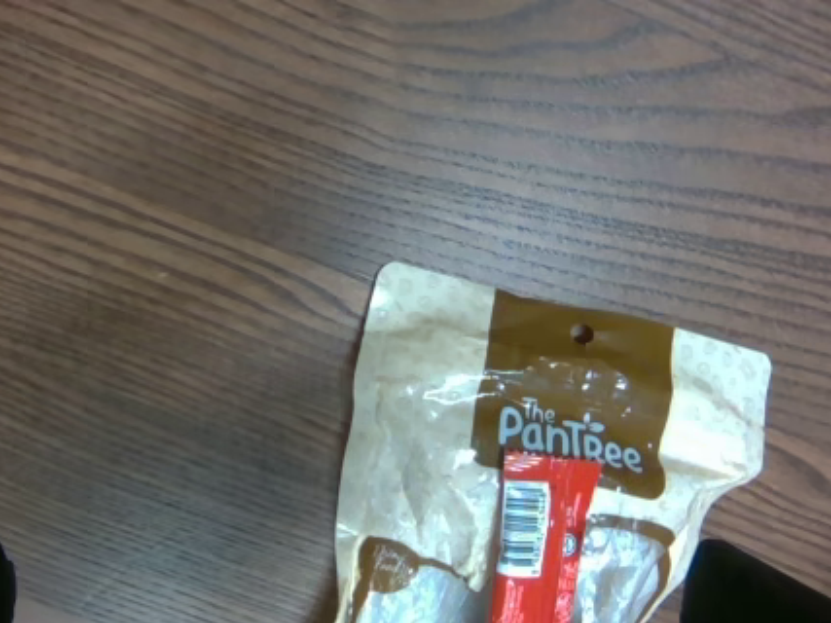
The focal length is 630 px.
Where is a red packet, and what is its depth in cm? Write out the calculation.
Position in the image: (545, 483)
Edge pixels: (497, 575), (574, 584)
Size in the image = √((574 - 497)² + (584 - 575)²) = 78 px
Physical size ≈ 2.7 cm
Distance = focal length × physical size / size in the image = 630 × 2.7 / 78 = 21.8 cm
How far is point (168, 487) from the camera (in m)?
0.241
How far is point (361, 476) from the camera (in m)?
0.232
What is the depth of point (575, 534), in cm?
21.5
